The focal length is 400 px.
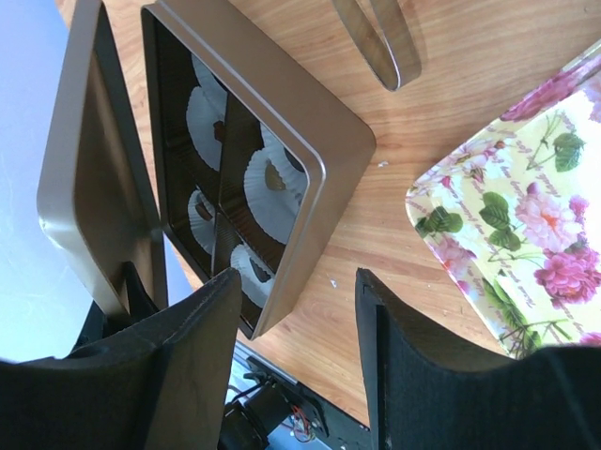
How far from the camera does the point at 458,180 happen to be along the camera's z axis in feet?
0.765

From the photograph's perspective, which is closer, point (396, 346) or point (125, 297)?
point (396, 346)

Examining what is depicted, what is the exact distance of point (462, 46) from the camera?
7.83 inches

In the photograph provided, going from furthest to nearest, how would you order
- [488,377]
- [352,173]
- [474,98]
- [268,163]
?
[268,163], [352,173], [474,98], [488,377]

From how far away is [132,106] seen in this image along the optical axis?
583mm

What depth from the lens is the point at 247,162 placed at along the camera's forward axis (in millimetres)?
367

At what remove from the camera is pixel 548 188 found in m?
0.195

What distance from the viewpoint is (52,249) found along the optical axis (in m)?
0.708

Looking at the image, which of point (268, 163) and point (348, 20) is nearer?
point (348, 20)

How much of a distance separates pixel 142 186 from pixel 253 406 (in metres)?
0.395

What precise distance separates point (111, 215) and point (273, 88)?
137 mm

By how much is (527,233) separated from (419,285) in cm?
10.6

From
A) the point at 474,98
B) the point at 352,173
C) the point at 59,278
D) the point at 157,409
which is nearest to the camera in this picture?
the point at 157,409

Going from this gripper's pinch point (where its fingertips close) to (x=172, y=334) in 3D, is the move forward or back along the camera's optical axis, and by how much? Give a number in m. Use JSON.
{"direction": "back", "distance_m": 0.065}

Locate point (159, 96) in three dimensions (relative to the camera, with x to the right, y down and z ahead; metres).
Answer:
(-0.131, -0.120, 0.378)

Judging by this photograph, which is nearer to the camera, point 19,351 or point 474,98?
point 474,98

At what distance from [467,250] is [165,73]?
291 mm

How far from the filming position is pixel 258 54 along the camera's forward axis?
28.5 centimetres

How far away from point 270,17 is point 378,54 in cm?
11.1

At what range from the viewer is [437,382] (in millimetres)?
51

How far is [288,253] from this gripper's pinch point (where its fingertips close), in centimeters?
16.7

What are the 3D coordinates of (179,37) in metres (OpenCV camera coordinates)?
(-0.083, -0.131, 0.281)

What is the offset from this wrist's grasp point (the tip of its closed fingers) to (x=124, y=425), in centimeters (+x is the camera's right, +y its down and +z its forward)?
(-2.5, 1.1, -9.0)

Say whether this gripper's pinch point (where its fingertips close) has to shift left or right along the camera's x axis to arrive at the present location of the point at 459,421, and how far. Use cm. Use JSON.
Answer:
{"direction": "right", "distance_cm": 2.2}

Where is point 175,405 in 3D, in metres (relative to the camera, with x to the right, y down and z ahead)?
(-0.024, 0.035, 0.078)

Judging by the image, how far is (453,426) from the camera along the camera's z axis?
5.4cm

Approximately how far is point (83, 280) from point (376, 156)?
19.8cm
